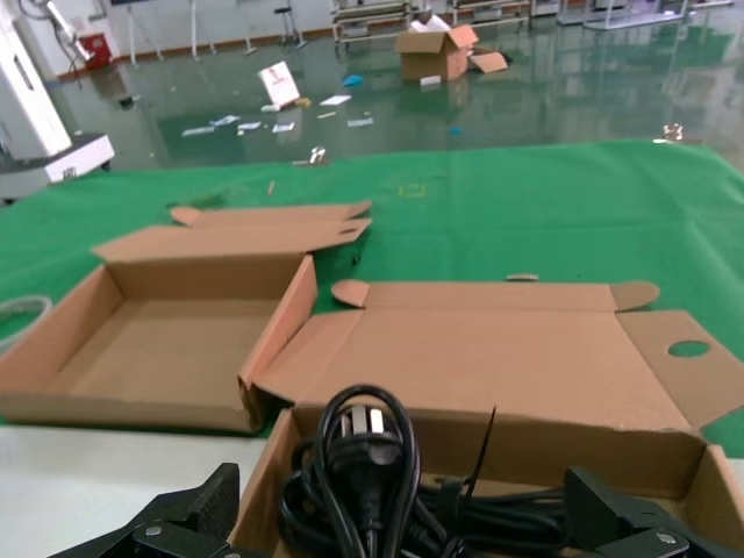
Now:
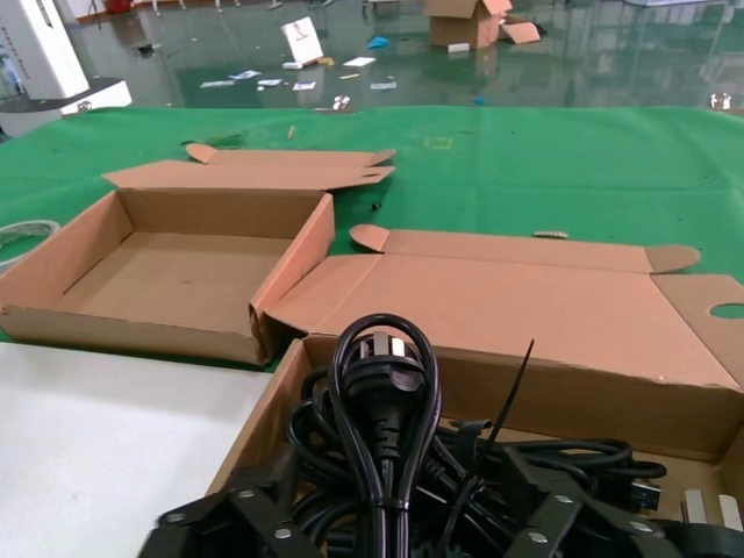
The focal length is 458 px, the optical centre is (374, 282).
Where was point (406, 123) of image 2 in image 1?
[380, 172]
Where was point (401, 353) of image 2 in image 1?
[379, 426]
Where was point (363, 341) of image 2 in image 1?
[344, 414]
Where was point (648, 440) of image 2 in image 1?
[618, 481]
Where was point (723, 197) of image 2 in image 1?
[680, 228]
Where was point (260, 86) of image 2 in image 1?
[241, 131]
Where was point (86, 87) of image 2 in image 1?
[69, 144]
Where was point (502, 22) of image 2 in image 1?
[470, 54]
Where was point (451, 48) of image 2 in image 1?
[423, 81]
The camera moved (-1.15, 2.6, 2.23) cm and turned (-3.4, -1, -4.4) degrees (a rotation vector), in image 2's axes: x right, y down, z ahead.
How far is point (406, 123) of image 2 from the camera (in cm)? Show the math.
In image 1: (380, 172)
Lens distortion: small
With the camera's turn undone = (380, 172) rotated by (3.4, 1, 4.4) degrees = (398, 144)
Parallax in y = 144 - 123 = 21 px
Pixels from centre = 144 - 282 = -138 px
Depth = (focal length * move down - pixels from centre * move ahead) / parallax = (458 * 2.6 - (-138) * 2.23) / 21 = (1190.8 - (-307.74)) / 21 = 1498.54 / 21 = 71.4 cm
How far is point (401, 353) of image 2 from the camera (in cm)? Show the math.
In image 1: (379, 426)
Lens distortion: small
With the camera's turn undone = (379, 426) rotated by (3.4, 1, 4.4) degrees = (377, 397)
Parallax in y = 397 - 353 = 44 px
Pixels from centre = 397 - 282 = 115 px
Depth = (focal length * move down - pixels from centre * move ahead) / parallax = (458 * 2.6 - 115 * 2.23) / 44 = (1190.8 - 256.45) / 44 = 934.35 / 44 = 21.2 cm
